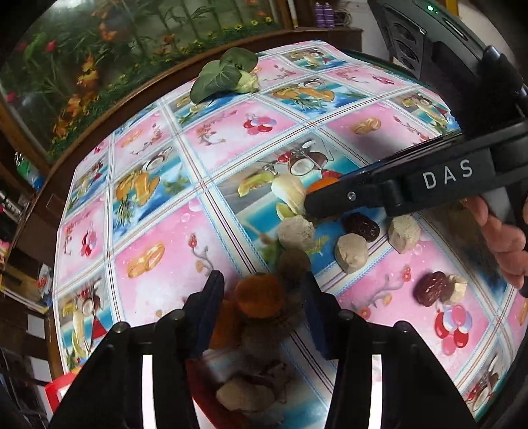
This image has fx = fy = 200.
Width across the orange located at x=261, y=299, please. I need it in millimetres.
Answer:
Close to 30 millimetres.
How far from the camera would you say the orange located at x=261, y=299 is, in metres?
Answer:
Around 0.111 metres.
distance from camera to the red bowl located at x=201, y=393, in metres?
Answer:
0.104 metres from the camera.
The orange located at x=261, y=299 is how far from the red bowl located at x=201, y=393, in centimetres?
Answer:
Close to 9.0 centimetres.
